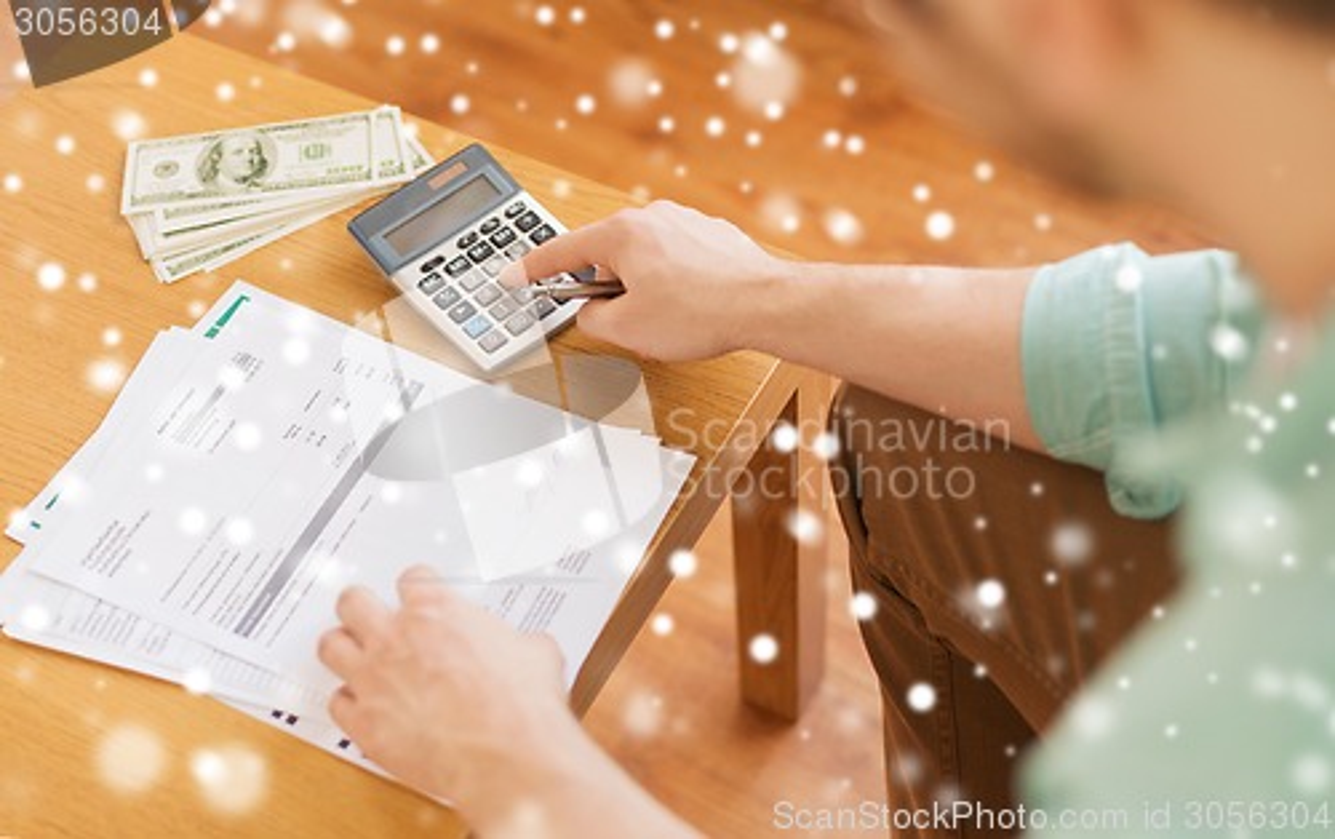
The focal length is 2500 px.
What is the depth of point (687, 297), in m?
1.251
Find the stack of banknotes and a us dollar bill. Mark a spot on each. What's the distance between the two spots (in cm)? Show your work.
Stack of banknotes: at (257, 185), depth ≈ 134.9 cm
Us dollar bill: at (254, 164), depth ≈ 135.9 cm
Offset across the image ≈ 1.3 cm
Depth offset = 135.9 - 134.9 = 1.0 cm
Distance = √(offset across the image² + depth offset²) = √(1.3² + 1.0²) = 1.6 cm
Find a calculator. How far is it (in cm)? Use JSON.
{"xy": [468, 255], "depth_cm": 130.6}
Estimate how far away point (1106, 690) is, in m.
1.163
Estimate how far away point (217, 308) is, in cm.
129.9
